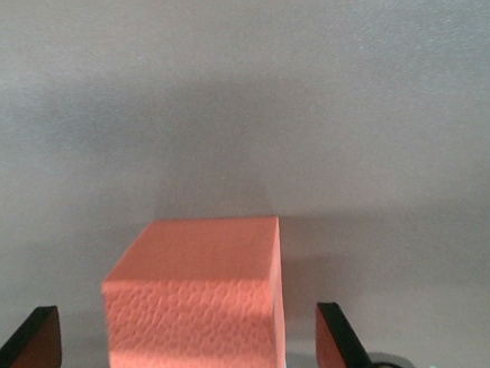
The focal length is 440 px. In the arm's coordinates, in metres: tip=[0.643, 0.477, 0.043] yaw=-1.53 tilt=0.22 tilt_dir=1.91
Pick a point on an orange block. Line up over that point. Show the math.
Orange block: at (193, 293)
Going straight down, the gripper lands at: (188, 312)
Gap right in the picture ~ 0.009 m
Gap up in the picture ~ 0.020 m
Picture right, in the arm's axes = (cos(yaw), sin(yaw)) = (cos(-1.53), sin(-1.53)) = (0.041, -0.999)
Picture up, in the arm's axes = (-sin(yaw), cos(yaw)) = (0.999, 0.041)
Move = gap right * picture right + gap up * picture up = 0.009 * (0.041, -0.999) + 0.020 * (0.999, 0.041) = (0.020, -0.008) m
Target = tip + move = (0.643, 0.477) + (0.020, -0.008) = (0.663, 0.469) m
Distance to move = sqrt(0.020**2 + (-0.008)**2) = 0.022 m
Lined up already (within 0.02 m)? 0.022 >= 0.02, so no
